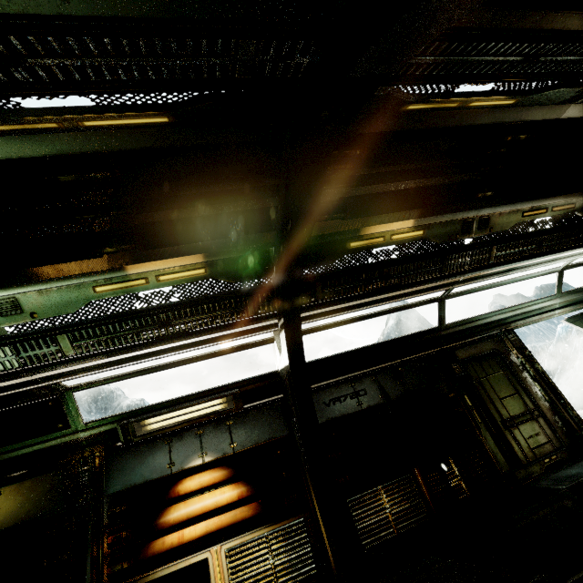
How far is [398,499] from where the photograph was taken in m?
5.07

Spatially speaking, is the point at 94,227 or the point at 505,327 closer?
the point at 94,227

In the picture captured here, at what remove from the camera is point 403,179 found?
12.6ft

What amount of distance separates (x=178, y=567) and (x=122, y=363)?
3.12 metres

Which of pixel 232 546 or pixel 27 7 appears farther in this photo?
pixel 232 546

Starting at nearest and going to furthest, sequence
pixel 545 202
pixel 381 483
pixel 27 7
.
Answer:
pixel 27 7, pixel 381 483, pixel 545 202

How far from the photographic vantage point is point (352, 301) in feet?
16.6

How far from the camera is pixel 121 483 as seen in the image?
15.6 feet

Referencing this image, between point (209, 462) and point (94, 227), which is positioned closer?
point (94, 227)

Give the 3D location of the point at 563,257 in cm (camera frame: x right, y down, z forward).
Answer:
(608, -76, 652)

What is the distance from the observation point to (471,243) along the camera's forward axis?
17.6 feet

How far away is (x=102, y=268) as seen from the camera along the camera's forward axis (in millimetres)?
3578

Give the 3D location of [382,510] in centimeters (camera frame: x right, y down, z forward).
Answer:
(154, 373, 496)

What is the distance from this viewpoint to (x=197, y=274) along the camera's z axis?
159 inches

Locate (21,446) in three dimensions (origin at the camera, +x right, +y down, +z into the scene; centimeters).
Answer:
(-424, 244, 458)

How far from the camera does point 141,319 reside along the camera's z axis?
402 cm

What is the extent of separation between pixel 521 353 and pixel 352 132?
6612mm

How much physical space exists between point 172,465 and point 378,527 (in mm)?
3604

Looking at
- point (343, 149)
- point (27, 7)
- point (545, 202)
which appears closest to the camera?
point (27, 7)

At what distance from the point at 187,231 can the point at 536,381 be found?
7720 mm

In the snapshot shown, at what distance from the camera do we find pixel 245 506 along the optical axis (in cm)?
491

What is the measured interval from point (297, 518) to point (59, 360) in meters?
4.33

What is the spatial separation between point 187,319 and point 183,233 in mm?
1422
